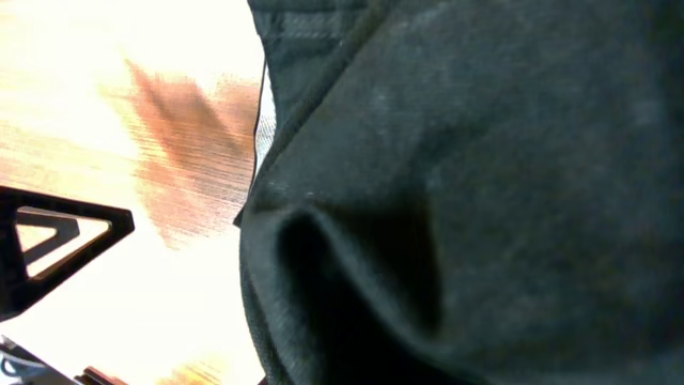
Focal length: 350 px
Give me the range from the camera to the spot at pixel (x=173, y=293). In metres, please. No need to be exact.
0.34 m
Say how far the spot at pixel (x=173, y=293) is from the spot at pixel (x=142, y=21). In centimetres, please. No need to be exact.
24 cm
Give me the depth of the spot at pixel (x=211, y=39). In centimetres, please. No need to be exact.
23 cm
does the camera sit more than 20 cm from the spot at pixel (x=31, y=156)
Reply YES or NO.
YES
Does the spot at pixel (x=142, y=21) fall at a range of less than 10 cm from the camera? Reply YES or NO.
NO
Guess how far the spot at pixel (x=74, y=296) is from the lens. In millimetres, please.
440 mm
